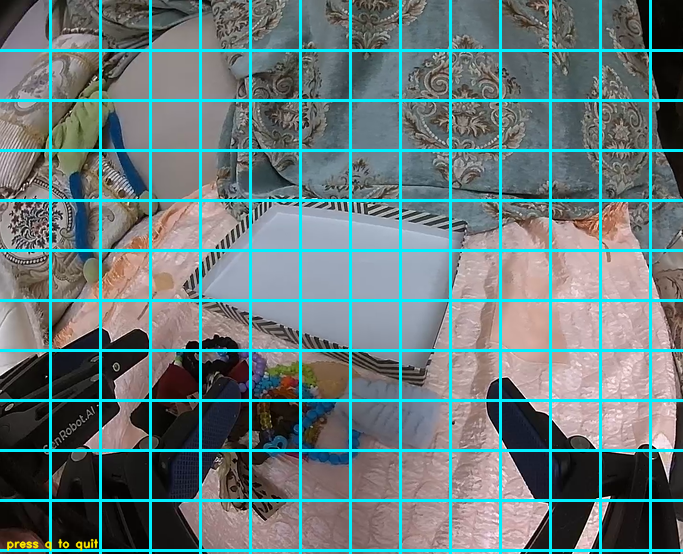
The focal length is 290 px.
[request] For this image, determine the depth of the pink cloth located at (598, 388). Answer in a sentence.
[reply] Along the camera's viewing axis, the pink cloth located at (598, 388) is 0.197 m out.
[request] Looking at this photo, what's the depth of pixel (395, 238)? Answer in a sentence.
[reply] From the viewpoint of this photo, pixel (395, 238) is 0.405 m away.
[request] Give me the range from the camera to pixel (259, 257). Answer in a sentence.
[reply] Pixel (259, 257) sits 0.425 m from the camera.
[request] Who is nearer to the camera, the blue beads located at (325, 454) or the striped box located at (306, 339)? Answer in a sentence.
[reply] Of the blue beads located at (325, 454) and the striped box located at (306, 339), the lower depth value goes to the blue beads.
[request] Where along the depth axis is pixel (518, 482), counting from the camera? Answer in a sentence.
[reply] Pixel (518, 482) appears at a camera distance of 0.162 m.
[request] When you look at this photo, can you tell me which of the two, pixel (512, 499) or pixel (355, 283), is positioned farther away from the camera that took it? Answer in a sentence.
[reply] When pixel (512, 499) and pixel (355, 283) are compared by camera distance, the farther is pixel (355, 283).
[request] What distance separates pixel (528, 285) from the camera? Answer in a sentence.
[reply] The z-distance from the camera to pixel (528, 285) is 0.304 m.
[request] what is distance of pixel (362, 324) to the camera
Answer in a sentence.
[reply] Relative to the camera, pixel (362, 324) sits at a depth of 0.313 m.
